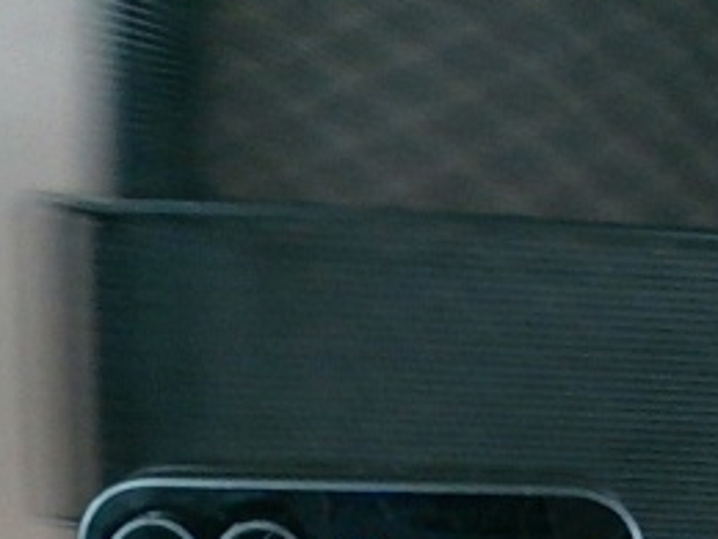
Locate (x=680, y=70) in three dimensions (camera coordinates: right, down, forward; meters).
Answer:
(0.122, -0.074, 0.406)

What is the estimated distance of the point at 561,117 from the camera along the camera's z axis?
0.41 metres

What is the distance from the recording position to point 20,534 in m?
0.43

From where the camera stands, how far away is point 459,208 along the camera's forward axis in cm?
41.4

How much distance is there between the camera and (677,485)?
16.27 inches

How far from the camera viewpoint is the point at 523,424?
1.354ft

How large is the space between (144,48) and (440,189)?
132 millimetres

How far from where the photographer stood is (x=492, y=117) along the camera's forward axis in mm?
409

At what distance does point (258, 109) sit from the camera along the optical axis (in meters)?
0.41

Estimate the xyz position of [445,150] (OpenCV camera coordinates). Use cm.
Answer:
(3.4, -4.4, 41.1)

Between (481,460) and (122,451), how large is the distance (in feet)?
0.54

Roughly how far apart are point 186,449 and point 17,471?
7.1cm

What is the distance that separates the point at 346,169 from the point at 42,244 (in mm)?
118

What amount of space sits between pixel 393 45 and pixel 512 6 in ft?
0.15

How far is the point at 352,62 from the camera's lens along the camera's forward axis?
40.6 cm

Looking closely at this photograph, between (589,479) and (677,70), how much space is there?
0.16 m

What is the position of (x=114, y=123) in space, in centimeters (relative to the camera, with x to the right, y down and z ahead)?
(-6.4, -3.8, 29.6)

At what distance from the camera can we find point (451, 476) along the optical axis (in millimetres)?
143
